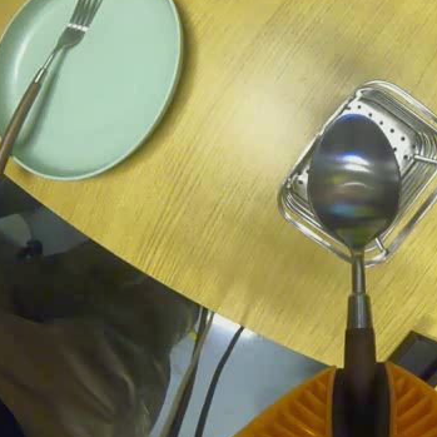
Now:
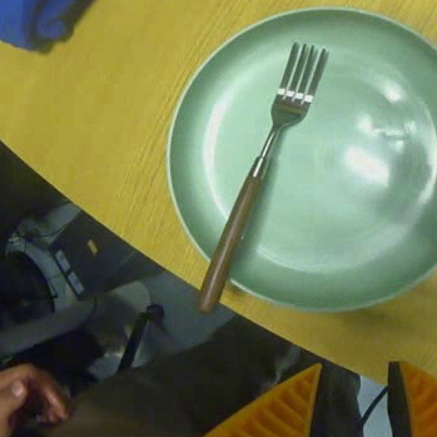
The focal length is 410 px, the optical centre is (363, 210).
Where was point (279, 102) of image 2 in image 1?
[66, 32]
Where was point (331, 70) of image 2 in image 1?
[102, 9]
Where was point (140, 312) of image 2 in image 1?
[21, 247]
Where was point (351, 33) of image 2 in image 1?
out of view
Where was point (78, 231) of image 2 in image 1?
out of view
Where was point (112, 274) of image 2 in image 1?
out of view
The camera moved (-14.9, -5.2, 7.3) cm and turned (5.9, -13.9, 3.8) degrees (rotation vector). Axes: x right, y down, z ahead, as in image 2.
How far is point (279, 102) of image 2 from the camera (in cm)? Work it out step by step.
Match in image 1: (66, 32)
Lens distortion: too large to triangulate
Depth by eye ≈ 26.2 cm
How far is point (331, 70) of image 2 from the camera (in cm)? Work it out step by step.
Match in image 1: (102, 9)
Lens distortion: too large to triangulate
Depth by eye ≈ 26.0 cm
